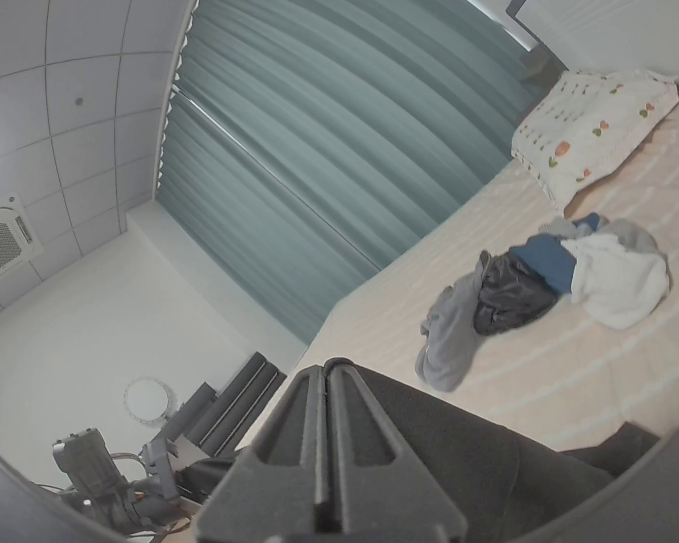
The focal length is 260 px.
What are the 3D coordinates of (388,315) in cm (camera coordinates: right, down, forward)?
(19.7, 17.7, 102.6)

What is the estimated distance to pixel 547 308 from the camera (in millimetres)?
398

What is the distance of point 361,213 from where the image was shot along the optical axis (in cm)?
179.8

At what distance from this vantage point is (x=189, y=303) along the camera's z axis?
2.876 meters

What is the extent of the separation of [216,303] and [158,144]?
193.0cm

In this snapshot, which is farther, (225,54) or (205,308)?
(205,308)

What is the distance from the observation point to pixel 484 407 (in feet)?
1.274

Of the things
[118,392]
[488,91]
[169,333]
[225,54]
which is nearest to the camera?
[488,91]

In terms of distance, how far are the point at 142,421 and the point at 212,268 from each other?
1916mm

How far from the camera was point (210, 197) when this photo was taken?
2.345m

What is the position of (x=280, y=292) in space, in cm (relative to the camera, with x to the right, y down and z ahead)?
(-63.4, 23.7, 272.9)

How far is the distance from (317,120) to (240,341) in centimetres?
248.2

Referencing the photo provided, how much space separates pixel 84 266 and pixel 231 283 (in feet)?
6.328

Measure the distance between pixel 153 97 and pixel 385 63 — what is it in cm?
211.4

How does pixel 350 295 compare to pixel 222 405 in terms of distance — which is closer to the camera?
pixel 350 295

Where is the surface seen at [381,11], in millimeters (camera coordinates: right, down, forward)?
(265, -1405, 964)

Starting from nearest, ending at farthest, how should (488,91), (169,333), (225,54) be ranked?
1. (488,91)
2. (225,54)
3. (169,333)

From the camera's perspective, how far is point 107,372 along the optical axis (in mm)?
2030

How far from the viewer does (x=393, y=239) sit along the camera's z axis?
1.817 metres

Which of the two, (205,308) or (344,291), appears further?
(205,308)

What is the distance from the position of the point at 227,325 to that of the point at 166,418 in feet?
4.060

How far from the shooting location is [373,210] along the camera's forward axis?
1745mm

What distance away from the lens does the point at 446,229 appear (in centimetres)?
115.3
